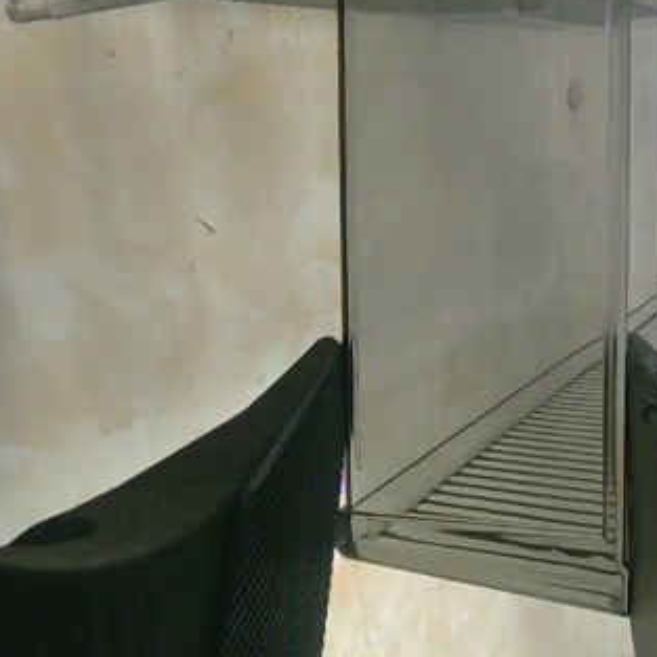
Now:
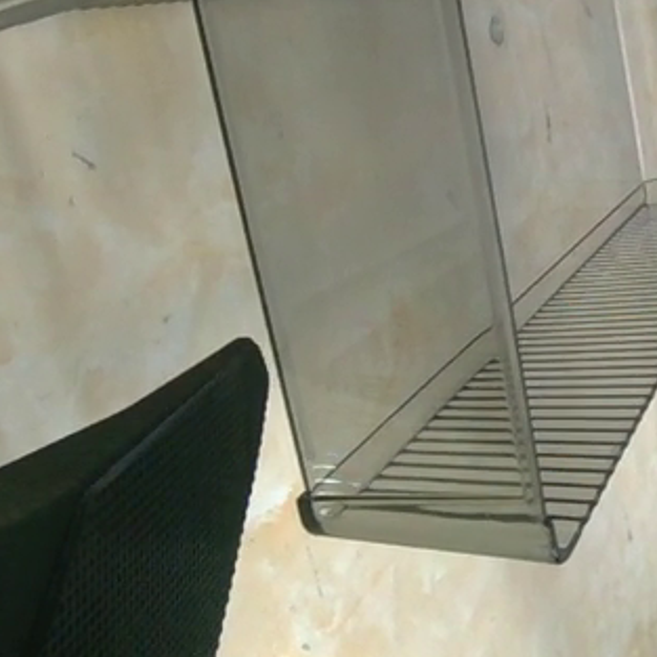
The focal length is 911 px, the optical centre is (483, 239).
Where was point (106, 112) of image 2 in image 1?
[225, 177]
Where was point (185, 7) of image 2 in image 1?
[297, 71]
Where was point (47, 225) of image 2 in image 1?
[170, 290]
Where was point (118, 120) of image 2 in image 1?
[235, 185]
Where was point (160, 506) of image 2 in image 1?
on the gripper
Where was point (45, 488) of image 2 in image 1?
on the gripper
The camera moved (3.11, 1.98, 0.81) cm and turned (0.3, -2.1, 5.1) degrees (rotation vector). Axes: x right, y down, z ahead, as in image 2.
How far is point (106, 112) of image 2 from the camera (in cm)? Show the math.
Match in image 1: (225, 177)
Lens distortion: small
With the camera's turn undone = (225, 177) rotated by (-0.3, 2.1, -5.1) degrees = (257, 204)
Parallax in x = 257 - 106 = 151 px
Pixels from centre = 257 - 483 = -226 px
Depth = (focal length * move right - pixels from centre * move ahead) / parallax = (911 * 3.11 - (-226) * 0.81) / 151 = (2833.21 - (-183.06)) / 151 = 3016.27 / 151 = 20.0 cm
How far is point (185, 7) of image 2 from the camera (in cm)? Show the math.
Match in image 1: (297, 71)
Lens distortion: small
With the camera's turn undone = (297, 71) rotated by (-0.3, 2.1, -5.1) degrees = (318, 93)
Parallax in x = 318 - 185 = 133 px
Pixels from centre = 318 - 483 = -165 px
Depth = (focal length * move right - pixels from centre * move ahead) / parallax = (911 * 3.11 - (-165) * 0.81) / 133 = (2833.21 - (-133.65)) / 133 = 2966.86 / 133 = 22.3 cm
